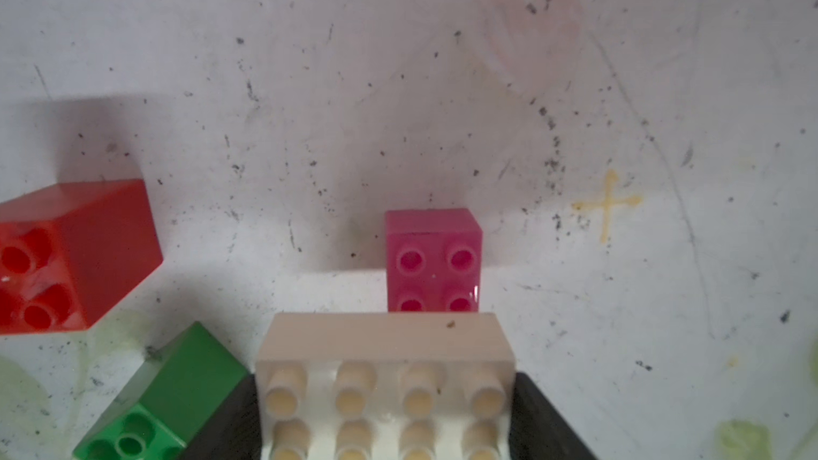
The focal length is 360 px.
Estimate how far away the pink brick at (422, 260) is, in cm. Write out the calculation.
True span: about 3.0 cm
Edge pixels: (386, 260), (482, 260)
Span in pixels = 482 - 386 = 96 px
Distance = focal length * true span / span in pixels = 360 * 3.0 / 96 = 11.2 cm
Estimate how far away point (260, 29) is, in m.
0.117
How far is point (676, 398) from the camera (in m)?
0.161
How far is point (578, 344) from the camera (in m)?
0.152
